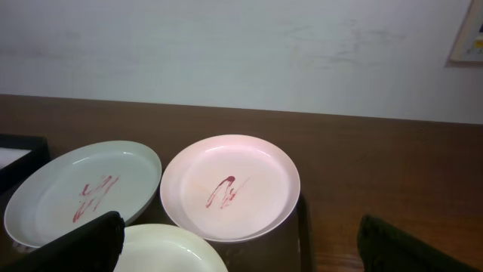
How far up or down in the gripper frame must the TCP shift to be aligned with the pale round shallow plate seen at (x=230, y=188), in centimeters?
14.1 down

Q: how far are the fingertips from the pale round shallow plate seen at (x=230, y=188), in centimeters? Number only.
25.5

